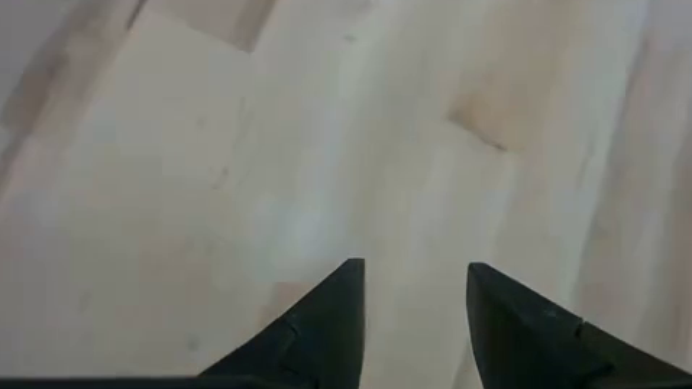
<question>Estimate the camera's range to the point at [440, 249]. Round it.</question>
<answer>8 inches</answer>
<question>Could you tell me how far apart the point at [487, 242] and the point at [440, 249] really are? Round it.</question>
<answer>1 inch</answer>
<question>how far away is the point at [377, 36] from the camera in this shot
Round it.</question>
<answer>8 inches</answer>
